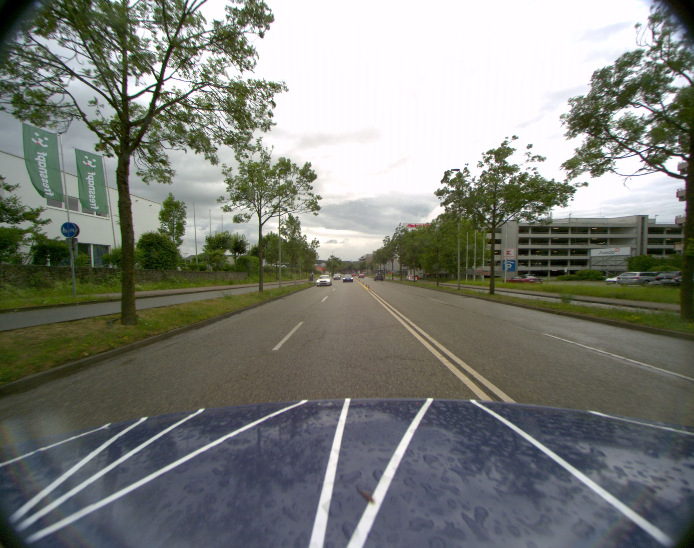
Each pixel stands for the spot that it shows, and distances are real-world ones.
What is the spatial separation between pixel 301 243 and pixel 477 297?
58.0ft

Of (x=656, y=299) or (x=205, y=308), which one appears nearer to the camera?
(x=205, y=308)

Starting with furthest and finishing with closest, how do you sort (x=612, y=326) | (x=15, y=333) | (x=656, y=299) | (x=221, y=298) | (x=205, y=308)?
(x=656, y=299)
(x=221, y=298)
(x=205, y=308)
(x=612, y=326)
(x=15, y=333)

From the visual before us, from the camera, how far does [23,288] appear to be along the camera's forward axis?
11.1 m

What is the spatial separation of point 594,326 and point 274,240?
4268 centimetres

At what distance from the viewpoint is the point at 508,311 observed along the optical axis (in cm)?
1126

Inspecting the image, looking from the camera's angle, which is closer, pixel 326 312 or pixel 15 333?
pixel 15 333

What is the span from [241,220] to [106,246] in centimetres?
1880

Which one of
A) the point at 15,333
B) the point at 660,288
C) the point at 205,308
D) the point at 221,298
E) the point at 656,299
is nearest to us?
the point at 15,333

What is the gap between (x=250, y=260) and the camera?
35671mm

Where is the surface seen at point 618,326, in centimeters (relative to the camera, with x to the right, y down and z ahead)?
(836, 153, 755)

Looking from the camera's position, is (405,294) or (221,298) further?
(405,294)

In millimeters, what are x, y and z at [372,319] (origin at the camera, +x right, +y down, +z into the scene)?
(889, 1541, 8861)

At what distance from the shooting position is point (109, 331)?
19.3ft

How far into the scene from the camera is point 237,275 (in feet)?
101

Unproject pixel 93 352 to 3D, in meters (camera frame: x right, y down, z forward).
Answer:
(-5.18, 1.53, 4.95)

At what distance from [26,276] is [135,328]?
34.5ft

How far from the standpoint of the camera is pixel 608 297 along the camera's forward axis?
15556 mm

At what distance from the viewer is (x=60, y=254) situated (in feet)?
44.4

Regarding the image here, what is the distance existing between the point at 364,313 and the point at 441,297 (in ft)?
31.0

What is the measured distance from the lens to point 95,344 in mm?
5254

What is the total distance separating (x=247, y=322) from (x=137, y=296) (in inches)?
344

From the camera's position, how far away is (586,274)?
1978 inches
